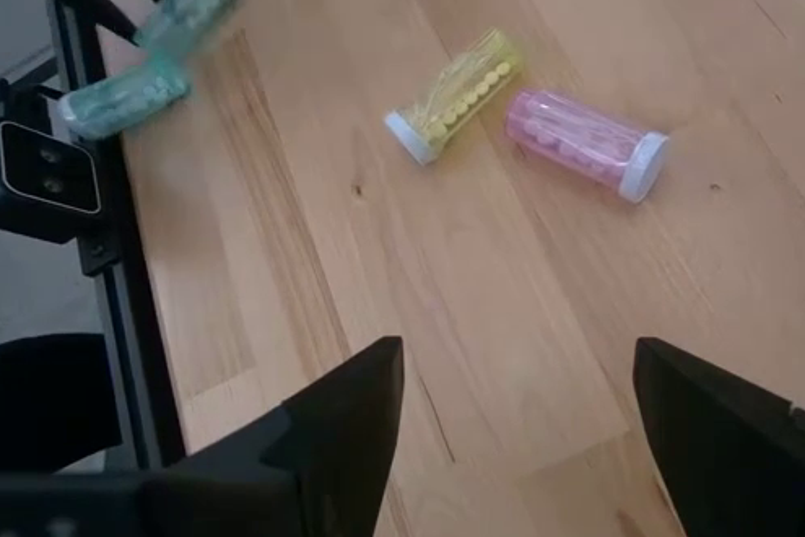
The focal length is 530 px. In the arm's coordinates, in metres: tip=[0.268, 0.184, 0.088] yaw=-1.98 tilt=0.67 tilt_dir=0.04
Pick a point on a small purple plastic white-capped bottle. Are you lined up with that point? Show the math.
Small purple plastic white-capped bottle: pixel (612, 152)
Going straight down, the gripper lands at: (592, 373)
Offset right in the picture ≈ 0.014 m
Offset up in the picture ≈ 0.081 m
Picture right, in the arm's axes = (cos(yaw), sin(yaw)) = (cos(-1.98), sin(-1.98)) = (-0.398, -0.917)
Picture up, in the arm's axes = (-sin(yaw), cos(yaw)) = (0.917, -0.398)
Move = offset right * picture right + offset up * picture up = 0.014 * (-0.398, -0.917) + 0.081 * (0.917, -0.398) = (0.069, -0.045) m
Target = tip + move = (0.268, 0.184) + (0.069, -0.045) = (0.337, 0.139) m
Length of the move = sqrt(0.069^2 + (-0.045)^2) = 0.082 m
Lined up (within 0.02 m)? 0.082 >= 0.02, so no
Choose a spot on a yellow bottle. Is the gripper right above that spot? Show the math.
Yellow bottle: pixel (423, 126)
Going straight down, the gripper lands at: (592, 373)
Offset right in the picture ≈ -0.063 m
Offset up in the picture ≈ 0.103 m
Picture right, in the arm's axes = (cos(yaw), sin(yaw)) = (cos(-1.98), sin(-1.98)) = (-0.398, -0.917)
Picture up, in the arm's axes = (-sin(yaw), cos(yaw)) = (0.917, -0.398)
Move = offset right * picture right + offset up * picture up = -0.063 * (-0.398, -0.917) + 0.103 * (0.917, -0.398) = (0.120, 0.017) m
Target = tip + move = (0.268, 0.184) + (0.120, 0.017) = (0.388, 0.201) m
Length of the move = sqrt(0.120^2 + 0.017^2) = 0.121 m
Lined up (within 0.02 m)? 0.121 >= 0.02, so no
